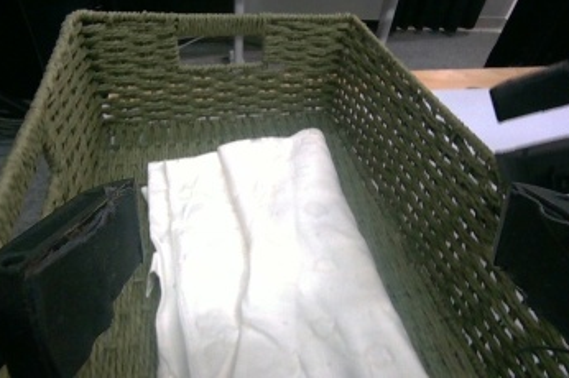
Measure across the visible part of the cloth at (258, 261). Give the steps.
Actual size ~ 15.1 cm
Edge pixels: (150, 269), (368, 253)
Size in the image = sqrt((368 - 150)**2 + (269 - 253)**2) = 219 px
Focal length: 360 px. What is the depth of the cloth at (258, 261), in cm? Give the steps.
Distance from the camera = focal length * actual size / size in the image = 360 * 15.1 / 219 = 24.8 cm
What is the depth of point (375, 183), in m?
0.340
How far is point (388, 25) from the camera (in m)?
1.778
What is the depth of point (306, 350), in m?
0.215
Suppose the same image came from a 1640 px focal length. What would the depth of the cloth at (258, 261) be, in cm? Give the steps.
Distance from the camera = focal length * actual size / size in the image = 1640 * 15.1 / 219 = 113.1 cm
